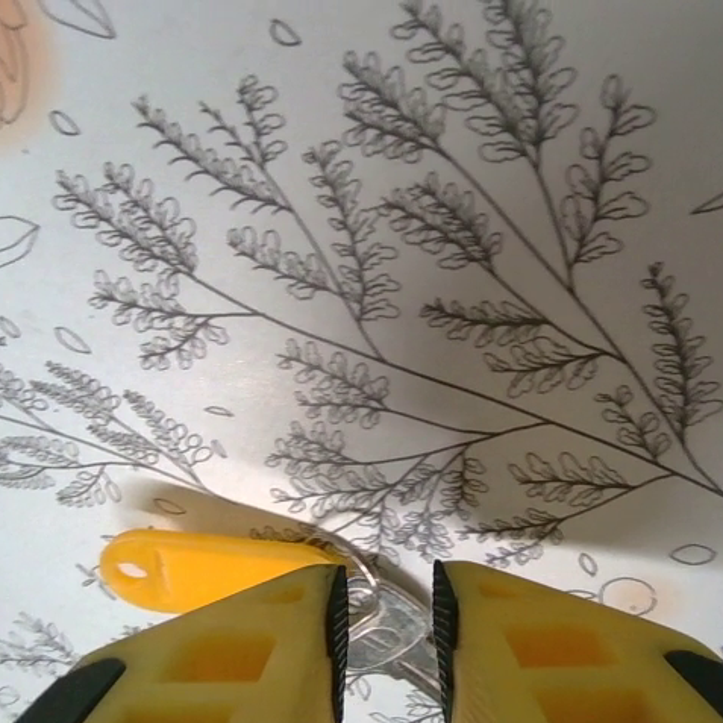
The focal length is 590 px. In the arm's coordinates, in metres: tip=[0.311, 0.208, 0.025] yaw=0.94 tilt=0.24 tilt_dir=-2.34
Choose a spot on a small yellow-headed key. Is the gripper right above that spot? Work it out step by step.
Small yellow-headed key: at (197, 569)
Going straight down, the gripper lands at: (408, 531)
Offset right in the image: about -0.041 m
Offset up in the image: about -0.013 m
Image right, in the arm's axes = (cos(yaw), sin(yaw)) = (cos(0.94), sin(0.94)) = (0.590, 0.808)
Image up, in the arm's axes = (-sin(yaw), cos(yaw)) = (-0.808, 0.590)
Move = offset right * image right + offset up * image up = -0.041 * (0.590, 0.808) + (-0.013) * (-0.808, 0.590) = (-0.014, -0.041) m
Goal = tip + move = (0.311, 0.208) + (-0.014, -0.041) = (0.297, 0.167) m
Distance to move = sqrt((-0.014)^2 + (-0.041)^2) = 0.043 m
Lined up (within 0.02 m)? 0.043 >= 0.02, so no
